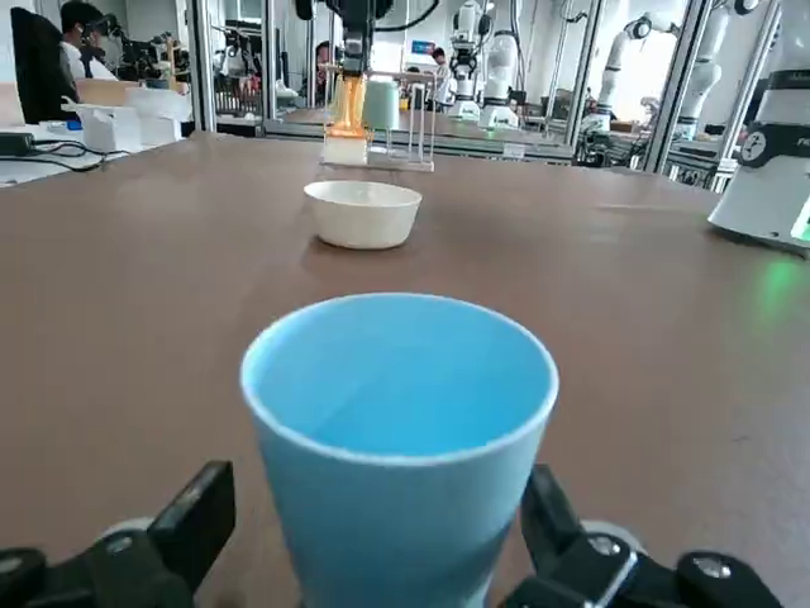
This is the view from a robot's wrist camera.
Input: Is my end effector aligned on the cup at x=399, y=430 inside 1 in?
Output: yes
